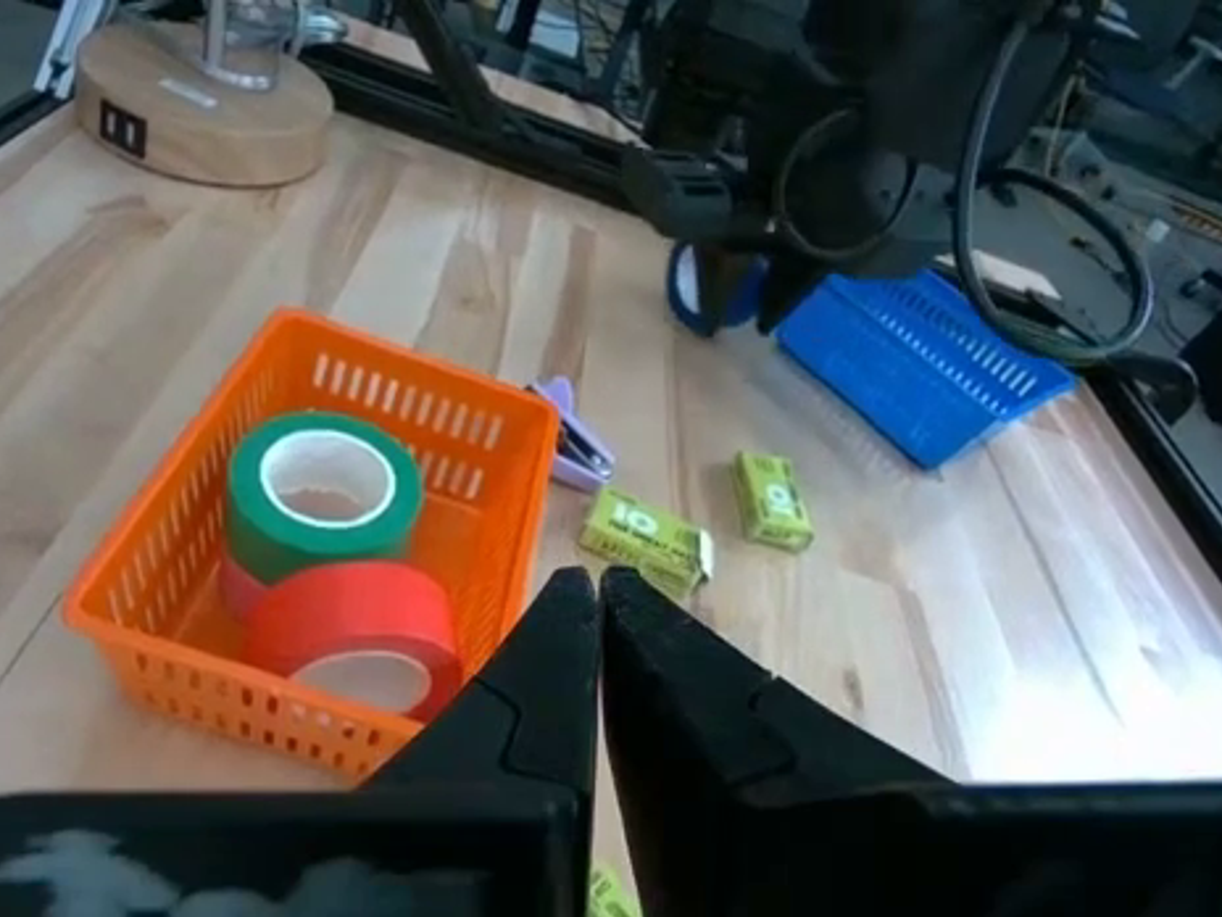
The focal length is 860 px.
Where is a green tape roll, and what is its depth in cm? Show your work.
Location: (322, 475)
Opposite edges: (227, 509), (418, 470)
Apparent size = √((418 − 227)² + (509 − 470)²) = 195 px
Actual size ≈ 6.2 cm
Depth = focal length × actual size / apparent size = 860 × 6.2 / 195 = 27.3 cm
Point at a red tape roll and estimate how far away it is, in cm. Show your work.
Location: (354, 633)
Opposite edges: (260, 598), (458, 655)
Apparent size = √((458 − 260)² + (655 − 598)²) = 206 px
Actual size ≈ 5.6 cm
Depth = focal length × actual size / apparent size = 860 × 5.6 / 206 = 23.4 cm
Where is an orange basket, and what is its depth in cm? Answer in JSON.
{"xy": [475, 425], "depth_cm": 33.2}
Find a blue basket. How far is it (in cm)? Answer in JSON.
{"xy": [891, 341], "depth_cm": 47.5}
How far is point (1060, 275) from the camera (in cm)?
330.1
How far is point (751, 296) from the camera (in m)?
0.508
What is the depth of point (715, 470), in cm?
42.6
